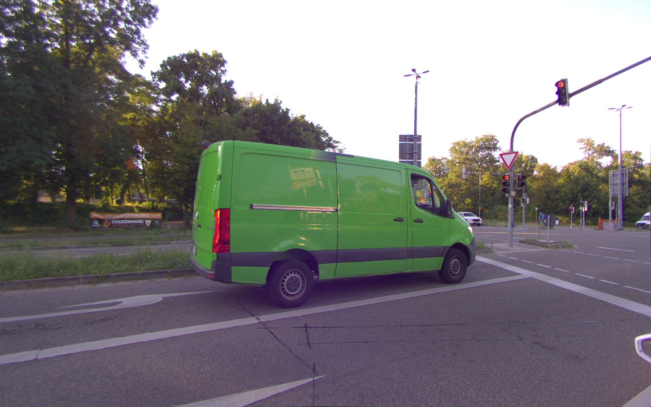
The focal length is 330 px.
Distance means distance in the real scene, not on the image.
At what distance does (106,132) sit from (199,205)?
66.6ft

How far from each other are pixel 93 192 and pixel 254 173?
20.5 metres

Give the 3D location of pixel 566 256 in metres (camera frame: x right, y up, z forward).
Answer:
(7.65, -1.56, 10.70)

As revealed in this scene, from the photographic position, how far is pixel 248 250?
4.63 meters

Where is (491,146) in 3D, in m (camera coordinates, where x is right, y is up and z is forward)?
(37.42, 13.11, 76.45)

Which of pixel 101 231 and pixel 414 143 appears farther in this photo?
pixel 414 143

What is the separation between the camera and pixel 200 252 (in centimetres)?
473

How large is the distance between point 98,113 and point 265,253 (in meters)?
20.7

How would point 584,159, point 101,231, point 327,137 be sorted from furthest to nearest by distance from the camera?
point 584,159, point 327,137, point 101,231

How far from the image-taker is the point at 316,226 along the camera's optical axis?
5133mm

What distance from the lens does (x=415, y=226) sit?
624 cm

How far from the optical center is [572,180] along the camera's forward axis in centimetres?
5906

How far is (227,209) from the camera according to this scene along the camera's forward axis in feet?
14.7

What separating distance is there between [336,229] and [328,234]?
0.54ft

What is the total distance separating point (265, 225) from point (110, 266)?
12.9 ft

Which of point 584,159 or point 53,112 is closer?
point 53,112

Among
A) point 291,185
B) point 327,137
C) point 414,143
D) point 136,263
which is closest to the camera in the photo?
point 291,185

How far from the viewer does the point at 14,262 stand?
594 cm

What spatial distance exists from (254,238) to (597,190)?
79984mm

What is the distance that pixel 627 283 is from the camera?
6.81 meters

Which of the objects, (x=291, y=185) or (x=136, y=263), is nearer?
(x=291, y=185)

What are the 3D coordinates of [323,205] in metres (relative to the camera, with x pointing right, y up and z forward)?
(-0.07, 0.02, 5.20)

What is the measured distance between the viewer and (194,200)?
5202 millimetres
